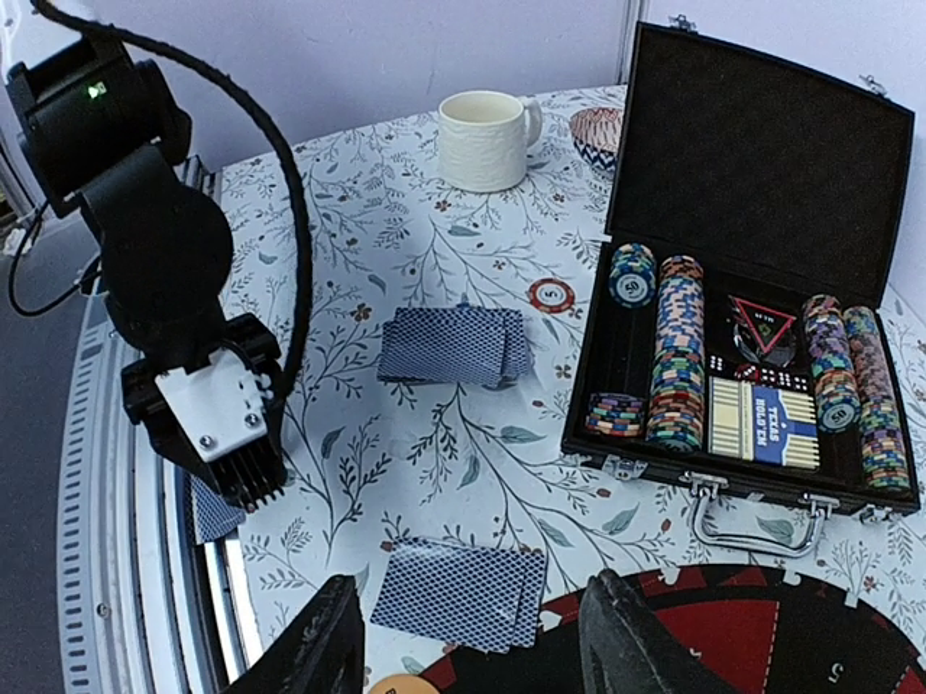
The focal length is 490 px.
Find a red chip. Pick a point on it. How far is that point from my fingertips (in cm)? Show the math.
Where the fingertips would meet: pixel (472, 595), depth ≈ 9.3 cm
Red chip: pixel (551, 295), depth ≈ 42.3 cm
Forward = object depth − fingertip depth = 42.3 − 9.3 = 33.0 cm
Right of the fingertips ≈ 7.4 cm
Down from the fingertips ≈ -9.4 cm
Total distance = √(forward² + right² + down²) = √(33.0² + 7.4² + (-9.4)²) = 35.1 cm
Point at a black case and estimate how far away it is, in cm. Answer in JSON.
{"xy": [763, 166], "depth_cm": 37.1}
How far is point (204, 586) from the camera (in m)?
0.289
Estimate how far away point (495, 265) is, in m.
0.452
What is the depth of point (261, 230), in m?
0.503
